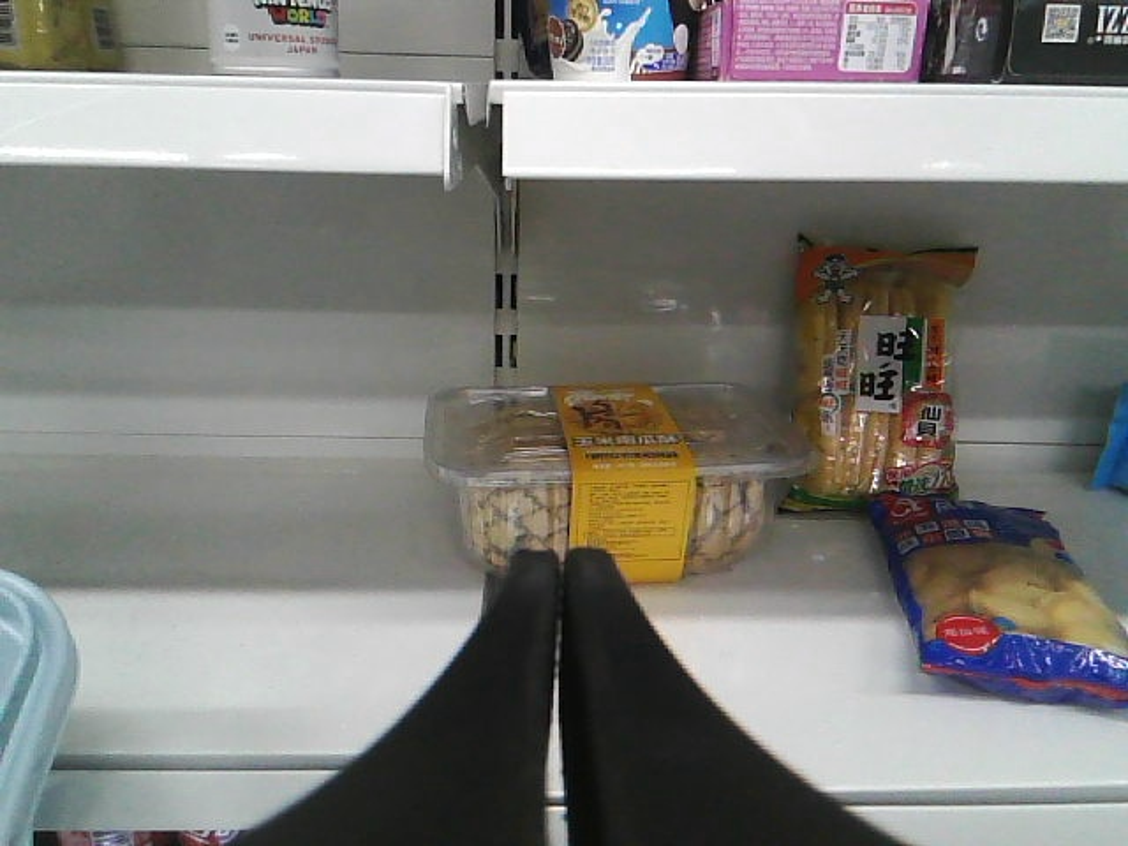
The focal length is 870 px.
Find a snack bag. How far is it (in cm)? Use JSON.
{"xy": [875, 409], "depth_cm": 63.5}
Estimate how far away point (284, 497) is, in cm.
66.7
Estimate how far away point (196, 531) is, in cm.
61.4
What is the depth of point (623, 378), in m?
0.711
